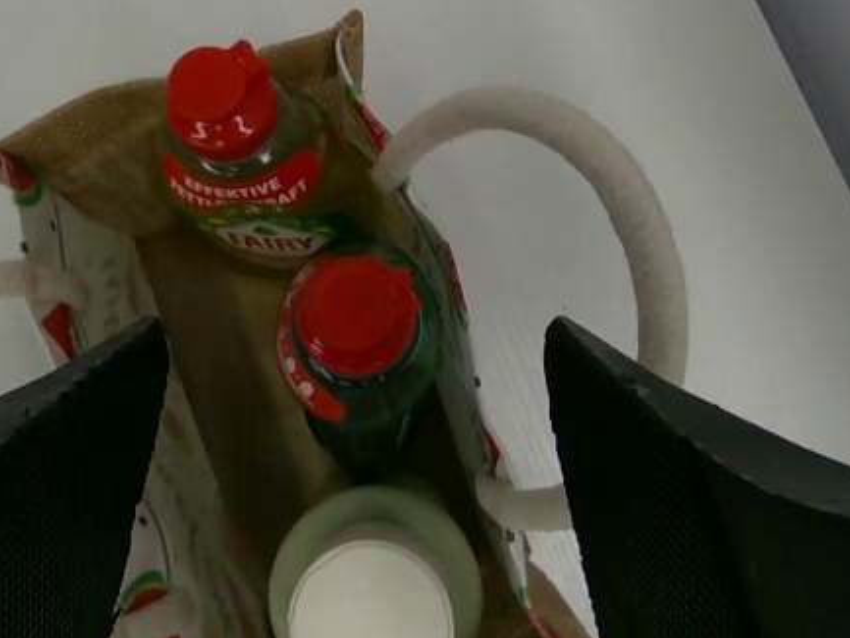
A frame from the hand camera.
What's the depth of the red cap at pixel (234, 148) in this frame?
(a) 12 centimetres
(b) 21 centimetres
(b)
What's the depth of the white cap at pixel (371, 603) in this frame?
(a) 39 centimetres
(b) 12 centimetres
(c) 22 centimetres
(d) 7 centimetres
(c)
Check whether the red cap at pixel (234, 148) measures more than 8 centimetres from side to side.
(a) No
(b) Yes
(a)
